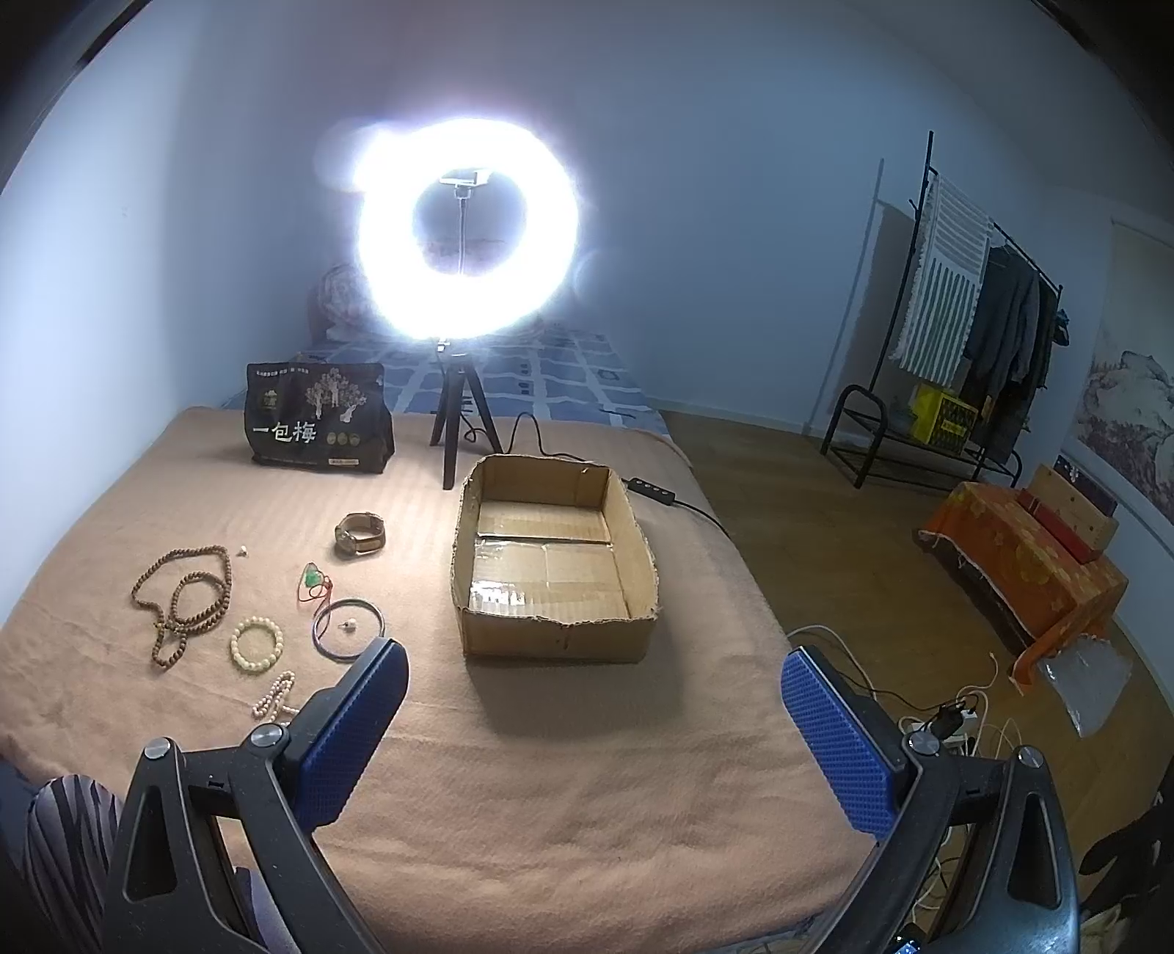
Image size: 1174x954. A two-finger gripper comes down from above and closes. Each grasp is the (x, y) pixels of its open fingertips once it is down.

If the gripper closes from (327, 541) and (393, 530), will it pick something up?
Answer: Yes

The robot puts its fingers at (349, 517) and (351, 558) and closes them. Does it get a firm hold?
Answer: Yes

